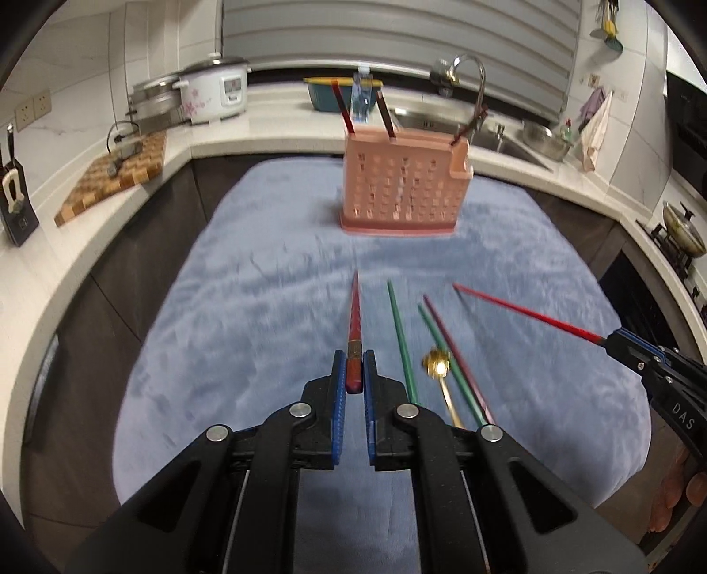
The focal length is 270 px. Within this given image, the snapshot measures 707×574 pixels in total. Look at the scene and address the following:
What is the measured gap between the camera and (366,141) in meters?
0.294

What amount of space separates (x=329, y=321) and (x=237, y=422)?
137mm

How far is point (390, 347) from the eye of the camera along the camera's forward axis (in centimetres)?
26.5

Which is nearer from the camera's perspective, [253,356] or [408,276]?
[253,356]

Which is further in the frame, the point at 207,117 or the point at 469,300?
the point at 207,117

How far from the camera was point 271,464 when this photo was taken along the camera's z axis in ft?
0.165

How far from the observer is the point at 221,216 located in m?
0.410

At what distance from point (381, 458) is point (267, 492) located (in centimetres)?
3.1

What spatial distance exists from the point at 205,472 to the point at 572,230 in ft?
3.730

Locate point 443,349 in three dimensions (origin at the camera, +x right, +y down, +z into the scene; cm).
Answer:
(9.1, 6.4, 26.1)

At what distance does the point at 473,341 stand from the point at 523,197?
50.8 cm

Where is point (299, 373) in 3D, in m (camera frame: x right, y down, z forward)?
(-0.049, 0.079, 0.235)

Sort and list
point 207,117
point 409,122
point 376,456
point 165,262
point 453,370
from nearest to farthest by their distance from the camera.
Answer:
point 376,456 → point 453,370 → point 165,262 → point 207,117 → point 409,122

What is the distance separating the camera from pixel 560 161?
34.13 inches

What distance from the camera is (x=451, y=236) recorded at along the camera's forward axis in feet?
1.325

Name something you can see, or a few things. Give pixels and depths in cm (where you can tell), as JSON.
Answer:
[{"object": "blue-grey fuzzy cloth", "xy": [264, 282], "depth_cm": 30.8}, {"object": "scalloped bowl", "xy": [435, 362], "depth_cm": 24.7}, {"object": "pink perforated plastic utensil basket", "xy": [402, 189], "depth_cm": 34.8}, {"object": "maroon chopstick", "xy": [448, 339], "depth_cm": 27.3}, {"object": "dark red patterned chopstick", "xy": [354, 318]}]

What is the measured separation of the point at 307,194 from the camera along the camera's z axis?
0.469 meters

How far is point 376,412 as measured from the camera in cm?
7.5
